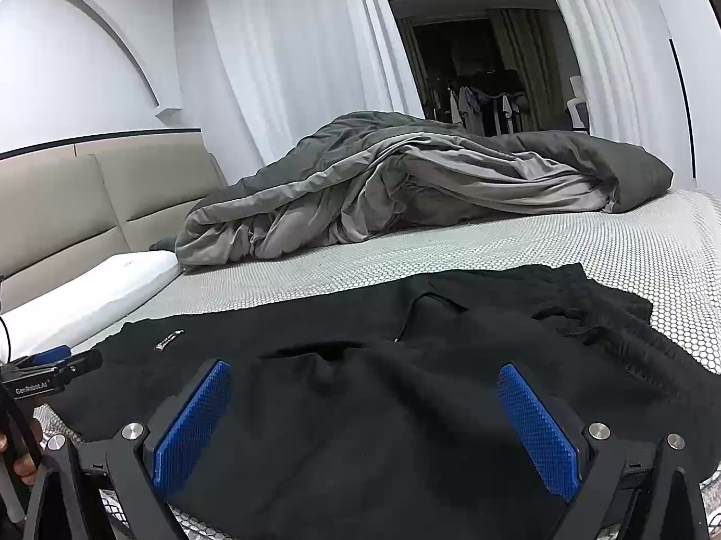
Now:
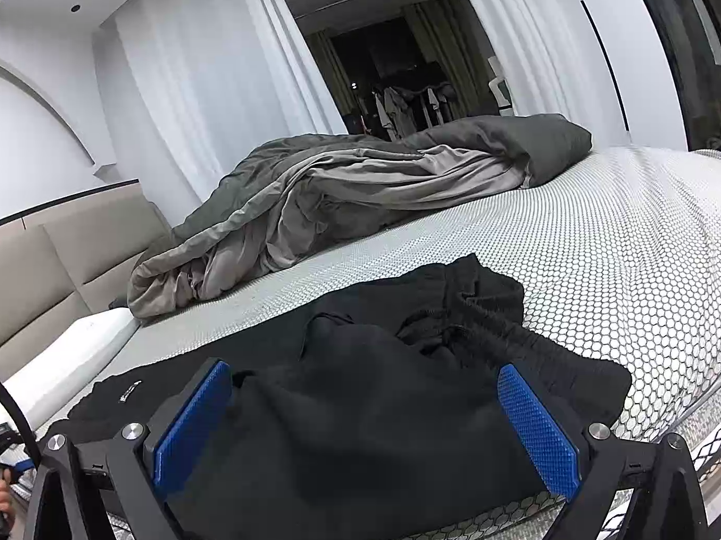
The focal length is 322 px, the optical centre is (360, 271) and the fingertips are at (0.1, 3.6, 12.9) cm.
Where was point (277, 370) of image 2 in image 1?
[391, 344]
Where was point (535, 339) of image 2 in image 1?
[676, 351]
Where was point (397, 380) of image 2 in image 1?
[575, 369]
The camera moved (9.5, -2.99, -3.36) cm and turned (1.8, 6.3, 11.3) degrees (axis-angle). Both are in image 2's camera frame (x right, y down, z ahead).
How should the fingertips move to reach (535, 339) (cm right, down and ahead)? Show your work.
Match in image 1: (676, 351)
Lens distortion: too large to triangulate
Depth by eye ≈ 19.6 cm
Right of the camera ≈ 12.1 cm
Down from the camera ≈ 4.7 cm
From the fingertips = (right, down, depth) - fingertips = (12.1, 4.7, 19.6) - (0.1, 3.6, 12.9) = (12.0, 1.1, 6.7) cm
Between the fingers? no
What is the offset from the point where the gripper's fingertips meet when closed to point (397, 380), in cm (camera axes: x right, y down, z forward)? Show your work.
Match in image 1: (575, 369)
Lens distortion: too large to triangulate
Depth by eye ≈ 20.2 cm
Right of the camera ≈ 2.4 cm
Down from the camera ≈ 7.1 cm
From the fingertips = (right, down, depth) - fingertips = (2.4, 7.1, 20.2) - (0.1, 3.6, 12.9) = (2.3, 3.5, 7.3) cm
Between the fingers? no
